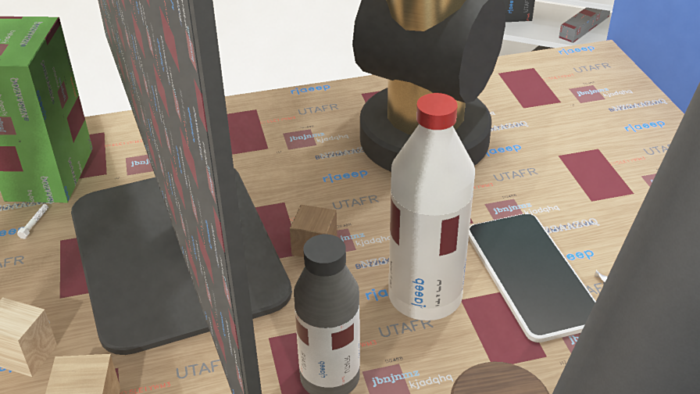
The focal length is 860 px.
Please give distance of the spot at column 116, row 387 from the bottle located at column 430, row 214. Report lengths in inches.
About 11.1 in.

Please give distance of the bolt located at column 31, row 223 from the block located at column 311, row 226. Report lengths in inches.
About 11.0 in.

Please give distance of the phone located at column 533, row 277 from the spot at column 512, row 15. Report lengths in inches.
About 68.0 in.

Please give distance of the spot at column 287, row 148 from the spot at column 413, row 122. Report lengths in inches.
About 5.7 in.

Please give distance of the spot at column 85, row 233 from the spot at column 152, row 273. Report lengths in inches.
About 3.6 in.

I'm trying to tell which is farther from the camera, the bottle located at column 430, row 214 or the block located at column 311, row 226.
The block is deeper.

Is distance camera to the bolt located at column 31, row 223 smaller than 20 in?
No

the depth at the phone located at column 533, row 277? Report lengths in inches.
Roughly 30.4 in from the viewpoint.

